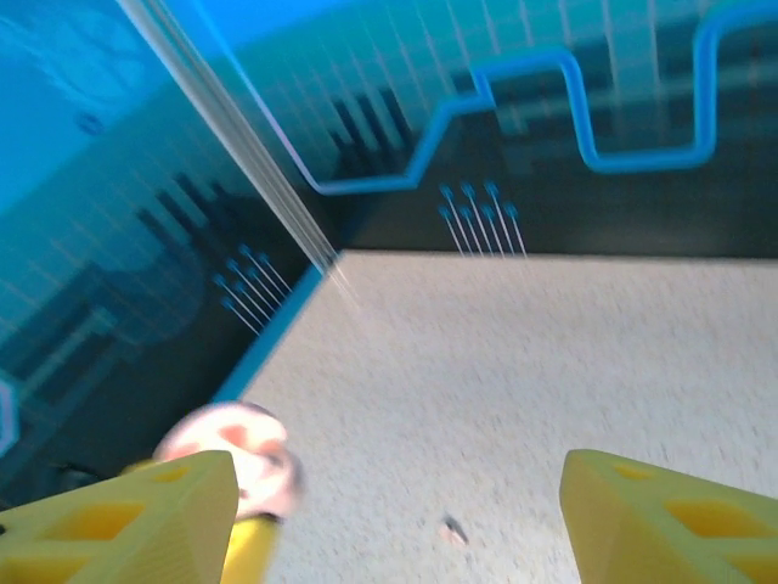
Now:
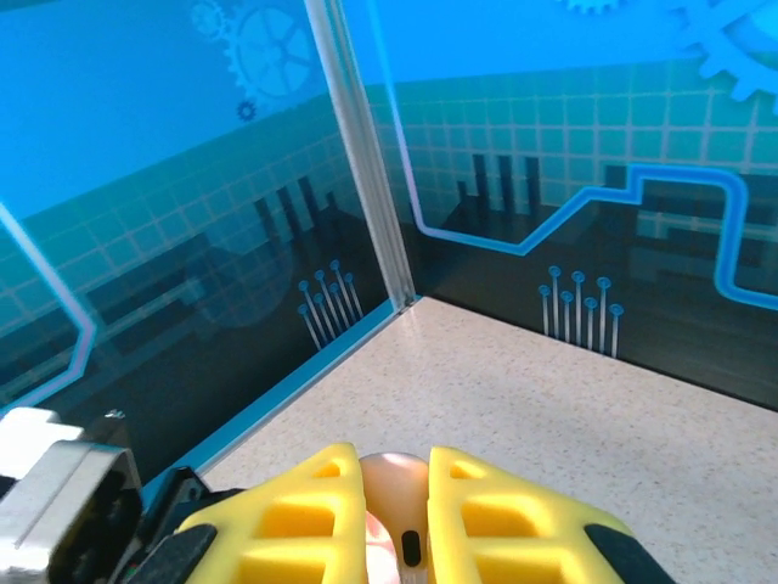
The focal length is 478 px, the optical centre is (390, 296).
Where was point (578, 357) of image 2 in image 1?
[493, 265]
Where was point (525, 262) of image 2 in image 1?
[418, 191]
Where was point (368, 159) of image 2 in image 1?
[241, 136]
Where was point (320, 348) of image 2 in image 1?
[258, 333]
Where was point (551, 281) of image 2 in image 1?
[446, 202]
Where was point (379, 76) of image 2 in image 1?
[216, 46]
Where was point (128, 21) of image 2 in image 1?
out of view
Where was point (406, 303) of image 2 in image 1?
[330, 264]
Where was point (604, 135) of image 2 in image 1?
[440, 48]
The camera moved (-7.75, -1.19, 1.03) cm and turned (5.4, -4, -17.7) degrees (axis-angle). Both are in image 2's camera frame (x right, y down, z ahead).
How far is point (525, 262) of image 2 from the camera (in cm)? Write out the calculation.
Same point in image 1: (418, 191)
Lens distortion: small
Corrected for the turn = (418, 191) rotated by (-5.4, 4, 17.7) degrees = (474, 254)
Shift in x = 474 - 525 = -51 px
Pixels from centre = 474 - 390 = 84 px
Depth = (focal length · move right - pixels from centre · move ahead) / shift = (478 · (-7.75) - 84 · 1.03) / (-51) = (-3704.5 - 86.52) / (-51) = -3791.02 / (-51) = 74.3 cm
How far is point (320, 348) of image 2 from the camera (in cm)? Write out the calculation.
Same point in image 1: (258, 333)
Lens distortion: small
Corrected for the turn = (258, 333) rotated by (-5.4, 4, 17.7) degrees = (280, 340)
Shift in x = 280 - 320 = -40 px
Pixels from centre = 280 - 390 = -110 px
Depth = (focal length · move right - pixels from centre · move ahead) / shift = (478 · (-7.75) - (-110) · 1.03) / (-40) = (-3704.5 - (-113.3)) / (-40) = -3591.2 / (-40) = 89.8 cm
